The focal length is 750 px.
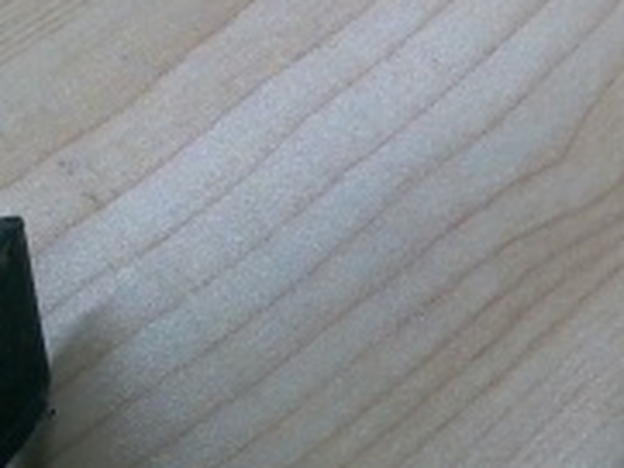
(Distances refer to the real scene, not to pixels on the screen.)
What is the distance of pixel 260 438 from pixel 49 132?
0.055 m

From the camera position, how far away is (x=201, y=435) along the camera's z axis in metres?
0.093

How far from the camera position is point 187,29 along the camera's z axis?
0.392 feet

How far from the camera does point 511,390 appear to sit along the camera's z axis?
0.094 metres

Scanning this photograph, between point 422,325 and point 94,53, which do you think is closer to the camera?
point 422,325

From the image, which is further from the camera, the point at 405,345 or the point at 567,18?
the point at 567,18

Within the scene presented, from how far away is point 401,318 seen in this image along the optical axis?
9.8cm

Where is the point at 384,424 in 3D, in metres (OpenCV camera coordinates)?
(0.009, 0.024, 0.092)

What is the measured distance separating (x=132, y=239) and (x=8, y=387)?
0.110 ft

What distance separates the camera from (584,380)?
0.307ft

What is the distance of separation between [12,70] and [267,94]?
39 millimetres

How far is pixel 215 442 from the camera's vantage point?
9.3cm

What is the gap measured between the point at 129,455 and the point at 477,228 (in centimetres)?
5.5

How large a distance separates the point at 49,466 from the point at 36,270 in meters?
0.026

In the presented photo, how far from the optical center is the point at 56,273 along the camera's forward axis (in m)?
0.103

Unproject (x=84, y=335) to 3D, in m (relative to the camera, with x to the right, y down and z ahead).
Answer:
(-0.030, 0.013, 0.099)

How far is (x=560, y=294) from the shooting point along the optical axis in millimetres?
99

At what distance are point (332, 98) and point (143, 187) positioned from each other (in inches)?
1.21

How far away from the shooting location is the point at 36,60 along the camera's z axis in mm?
118

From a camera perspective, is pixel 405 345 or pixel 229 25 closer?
pixel 405 345

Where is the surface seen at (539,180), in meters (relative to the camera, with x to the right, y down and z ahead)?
(0.033, -0.008, 0.106)
